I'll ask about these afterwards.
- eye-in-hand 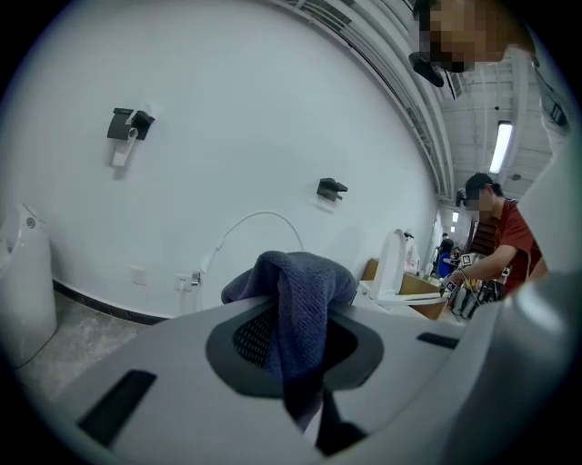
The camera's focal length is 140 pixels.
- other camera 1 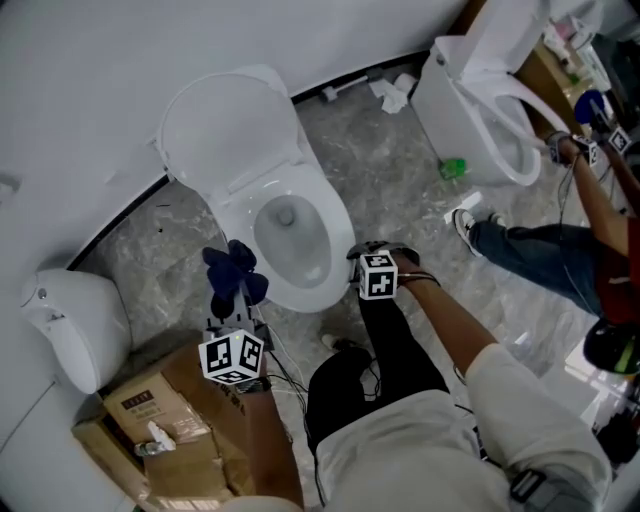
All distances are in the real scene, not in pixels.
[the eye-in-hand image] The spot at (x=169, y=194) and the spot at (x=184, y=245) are 241 millimeters apart.
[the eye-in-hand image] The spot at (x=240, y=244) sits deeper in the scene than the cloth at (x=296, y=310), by 321 millimeters.
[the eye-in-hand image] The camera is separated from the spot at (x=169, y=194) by 475 millimeters.
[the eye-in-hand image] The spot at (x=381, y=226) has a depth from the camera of 1317 millimeters.
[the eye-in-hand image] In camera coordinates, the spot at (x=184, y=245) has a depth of 545 millimeters.
